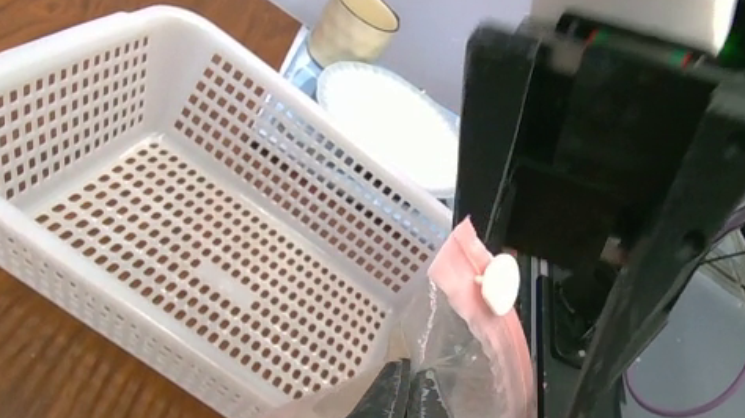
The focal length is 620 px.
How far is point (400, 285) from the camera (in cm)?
57.7
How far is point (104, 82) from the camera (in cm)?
44.2
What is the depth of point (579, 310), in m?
0.747
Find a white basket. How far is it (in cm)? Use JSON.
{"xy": [126, 159], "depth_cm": 49.9}
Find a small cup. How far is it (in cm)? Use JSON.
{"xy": [357, 25], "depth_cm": 71.7}
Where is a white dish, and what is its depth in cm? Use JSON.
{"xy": [395, 123], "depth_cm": 74.8}
